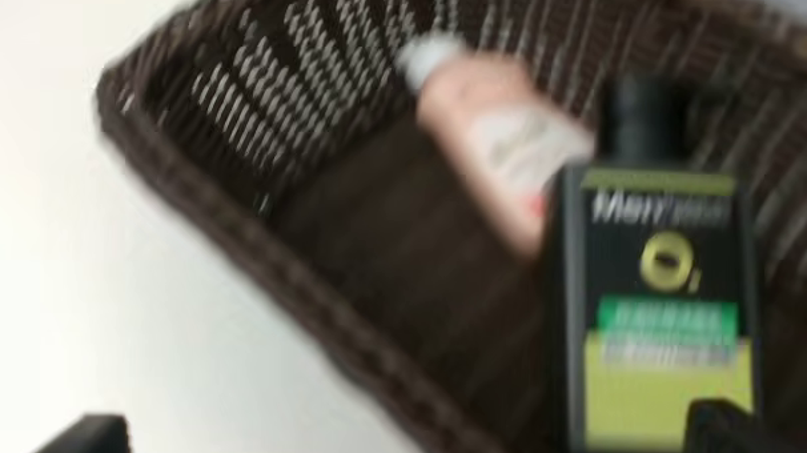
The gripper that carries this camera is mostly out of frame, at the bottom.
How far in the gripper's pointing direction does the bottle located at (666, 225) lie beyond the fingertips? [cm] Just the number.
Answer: 14.9
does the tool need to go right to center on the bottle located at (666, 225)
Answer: yes
